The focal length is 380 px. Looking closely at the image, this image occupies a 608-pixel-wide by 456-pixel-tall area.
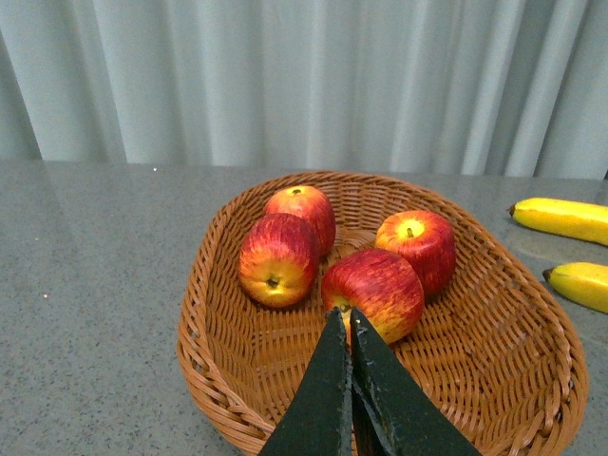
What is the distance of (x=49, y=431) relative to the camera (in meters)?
0.228

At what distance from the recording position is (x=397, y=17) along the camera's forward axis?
1.771 feet

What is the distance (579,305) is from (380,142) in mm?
387

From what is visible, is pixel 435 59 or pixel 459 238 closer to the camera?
pixel 459 238

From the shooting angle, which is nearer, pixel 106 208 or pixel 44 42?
pixel 106 208

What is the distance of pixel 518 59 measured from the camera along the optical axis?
0.563 metres

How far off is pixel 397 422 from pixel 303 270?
224mm

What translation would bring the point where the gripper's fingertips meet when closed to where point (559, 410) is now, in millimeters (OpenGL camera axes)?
(110, -61, -73)

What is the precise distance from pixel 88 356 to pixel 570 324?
12.69 inches

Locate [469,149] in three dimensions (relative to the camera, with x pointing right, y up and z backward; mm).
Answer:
(273, 139, -621)

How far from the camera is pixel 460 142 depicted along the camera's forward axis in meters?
0.628

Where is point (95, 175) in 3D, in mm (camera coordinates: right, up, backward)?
(-331, 93, -597)

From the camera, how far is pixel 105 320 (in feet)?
1.024

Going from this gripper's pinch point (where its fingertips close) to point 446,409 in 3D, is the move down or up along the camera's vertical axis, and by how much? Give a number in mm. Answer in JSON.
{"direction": "down", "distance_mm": 87}

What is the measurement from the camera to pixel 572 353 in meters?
0.201

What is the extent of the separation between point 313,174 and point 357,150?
253mm

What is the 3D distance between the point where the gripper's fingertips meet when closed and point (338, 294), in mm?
159

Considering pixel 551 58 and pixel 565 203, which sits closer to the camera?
pixel 565 203

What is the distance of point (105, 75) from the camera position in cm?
58.9

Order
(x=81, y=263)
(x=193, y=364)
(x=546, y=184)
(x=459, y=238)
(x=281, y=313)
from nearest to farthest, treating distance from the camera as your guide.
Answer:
(x=193, y=364)
(x=281, y=313)
(x=459, y=238)
(x=81, y=263)
(x=546, y=184)

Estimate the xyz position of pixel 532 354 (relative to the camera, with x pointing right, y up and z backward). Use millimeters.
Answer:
(136, -72, -223)

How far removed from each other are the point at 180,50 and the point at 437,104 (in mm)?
410

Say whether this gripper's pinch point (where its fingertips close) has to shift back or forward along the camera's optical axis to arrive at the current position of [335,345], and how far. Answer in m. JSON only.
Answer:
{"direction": "back", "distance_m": 0.021}

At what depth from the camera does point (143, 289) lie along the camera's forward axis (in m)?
0.349

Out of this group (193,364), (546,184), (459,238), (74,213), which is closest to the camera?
(193,364)

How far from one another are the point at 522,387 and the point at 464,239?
0.143 meters

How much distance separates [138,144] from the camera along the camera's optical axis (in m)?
0.630
